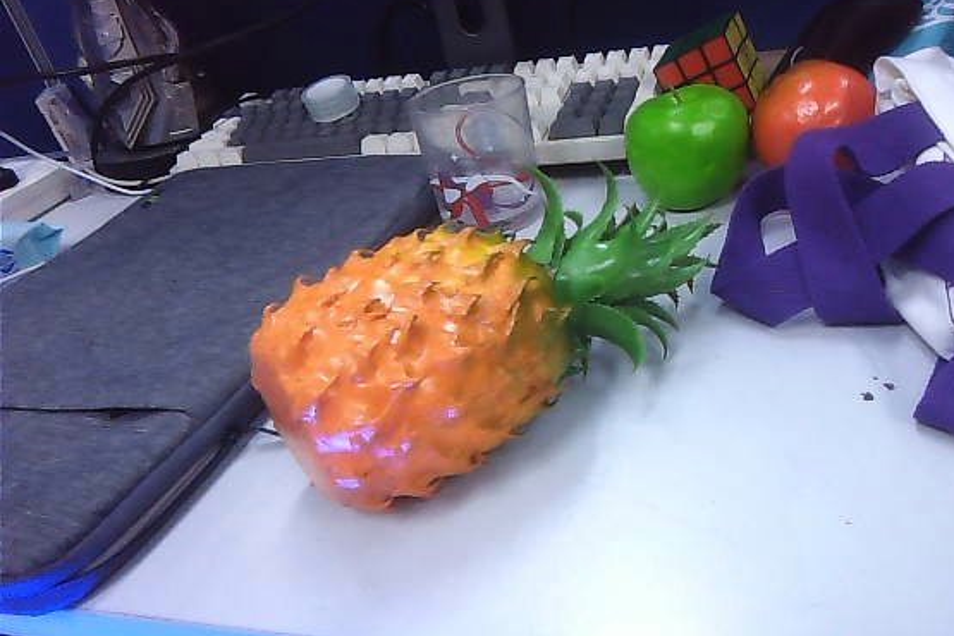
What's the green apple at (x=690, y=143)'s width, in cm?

7.8 centimeters

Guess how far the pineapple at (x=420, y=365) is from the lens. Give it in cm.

29.1 centimeters

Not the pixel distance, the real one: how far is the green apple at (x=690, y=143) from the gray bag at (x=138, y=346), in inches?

13.7 inches

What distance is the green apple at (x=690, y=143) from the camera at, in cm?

48.6 centimeters

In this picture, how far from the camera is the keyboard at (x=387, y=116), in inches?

26.2 inches

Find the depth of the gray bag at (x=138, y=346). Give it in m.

0.449 meters

